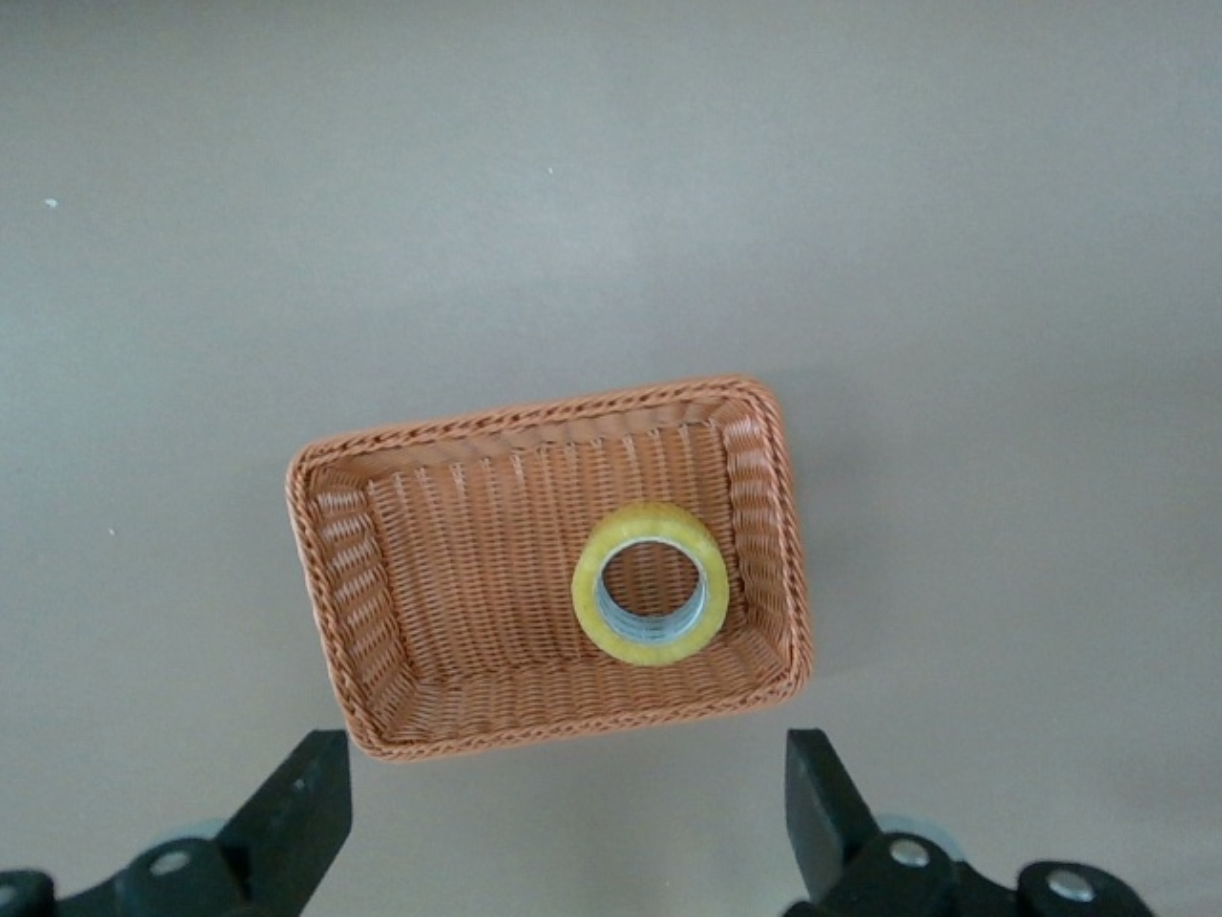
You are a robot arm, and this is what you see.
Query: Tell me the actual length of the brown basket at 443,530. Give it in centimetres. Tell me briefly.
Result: Somewhere around 34.2 centimetres.
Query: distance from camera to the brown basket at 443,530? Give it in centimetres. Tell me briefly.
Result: About 57.1 centimetres.
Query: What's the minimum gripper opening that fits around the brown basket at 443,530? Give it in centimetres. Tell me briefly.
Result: Best guess: 24.1 centimetres.
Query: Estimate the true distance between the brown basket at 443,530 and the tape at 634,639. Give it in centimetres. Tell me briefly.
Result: 16.8 centimetres
